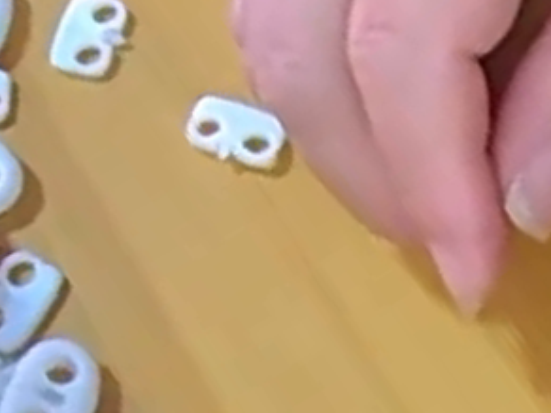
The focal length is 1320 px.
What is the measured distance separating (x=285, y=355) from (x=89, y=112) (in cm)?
6.2

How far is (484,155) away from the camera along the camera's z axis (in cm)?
20.0

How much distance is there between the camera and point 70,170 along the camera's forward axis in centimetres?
24.9

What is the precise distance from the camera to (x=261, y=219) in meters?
0.245

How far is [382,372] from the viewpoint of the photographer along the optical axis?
0.761 ft

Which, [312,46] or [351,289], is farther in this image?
[351,289]

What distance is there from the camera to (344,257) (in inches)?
9.49

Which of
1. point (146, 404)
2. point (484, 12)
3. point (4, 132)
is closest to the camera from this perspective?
point (484, 12)

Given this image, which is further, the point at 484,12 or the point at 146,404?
the point at 146,404

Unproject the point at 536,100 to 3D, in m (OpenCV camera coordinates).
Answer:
(0.040, -0.016, 0.204)

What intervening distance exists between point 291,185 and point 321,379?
3.8 centimetres

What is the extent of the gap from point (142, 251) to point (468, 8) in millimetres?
81

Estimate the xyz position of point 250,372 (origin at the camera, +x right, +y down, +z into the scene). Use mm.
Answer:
(-5, 29, 232)

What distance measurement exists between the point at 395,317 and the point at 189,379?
0.126ft

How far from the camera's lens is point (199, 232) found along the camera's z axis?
245 mm

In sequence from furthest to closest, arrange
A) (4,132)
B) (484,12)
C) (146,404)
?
1. (4,132)
2. (146,404)
3. (484,12)

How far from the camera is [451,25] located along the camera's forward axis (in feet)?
0.633

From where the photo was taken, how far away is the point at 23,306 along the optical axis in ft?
0.766

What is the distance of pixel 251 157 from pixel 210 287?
1.01 inches

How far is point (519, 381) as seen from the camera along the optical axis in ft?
0.753

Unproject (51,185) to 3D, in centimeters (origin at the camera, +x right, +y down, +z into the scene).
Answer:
(-4.2, -0.4, 24.7)

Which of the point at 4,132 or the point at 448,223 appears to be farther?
the point at 4,132

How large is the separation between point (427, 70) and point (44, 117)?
0.089 m
